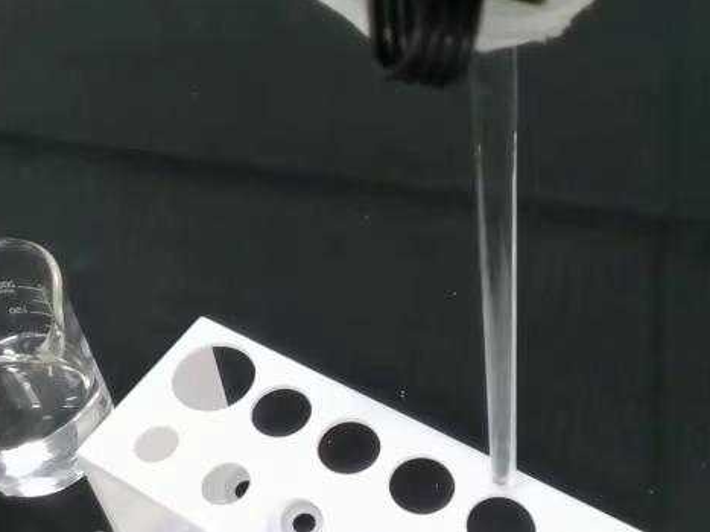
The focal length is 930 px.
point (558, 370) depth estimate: 0.45 m
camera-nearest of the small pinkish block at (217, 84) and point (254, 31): no small pinkish block visible
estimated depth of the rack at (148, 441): 0.33 m
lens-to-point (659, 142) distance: 0.56 m
